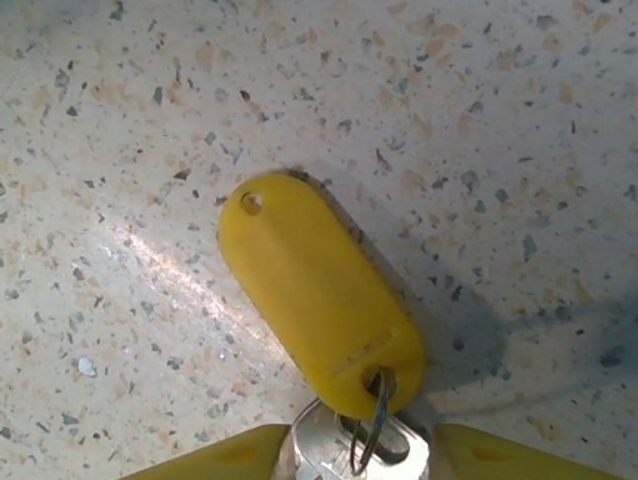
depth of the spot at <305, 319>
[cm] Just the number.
10.1

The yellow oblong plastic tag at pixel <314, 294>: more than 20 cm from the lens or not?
nope

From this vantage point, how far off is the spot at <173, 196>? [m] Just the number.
0.113

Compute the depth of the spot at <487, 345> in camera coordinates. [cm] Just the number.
10.1

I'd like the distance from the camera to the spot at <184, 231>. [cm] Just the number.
11.3

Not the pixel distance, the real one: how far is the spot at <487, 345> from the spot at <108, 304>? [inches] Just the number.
3.0

